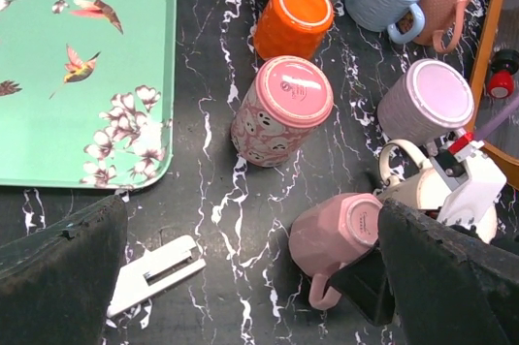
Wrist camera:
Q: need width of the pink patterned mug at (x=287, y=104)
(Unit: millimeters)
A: ~79 millimeters
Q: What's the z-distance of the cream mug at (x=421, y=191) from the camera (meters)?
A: ~0.437 meters
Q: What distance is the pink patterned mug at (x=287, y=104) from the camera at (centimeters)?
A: ~42.2 centimeters
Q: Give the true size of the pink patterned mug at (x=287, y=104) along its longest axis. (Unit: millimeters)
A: ~135 millimeters
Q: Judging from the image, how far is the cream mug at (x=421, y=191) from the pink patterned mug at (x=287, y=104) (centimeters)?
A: ~16.7 centimeters
